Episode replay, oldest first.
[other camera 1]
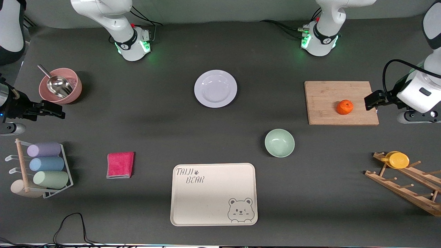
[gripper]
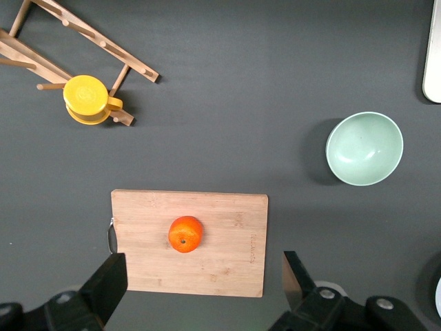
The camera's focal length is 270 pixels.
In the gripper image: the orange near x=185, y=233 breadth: 2.7 in
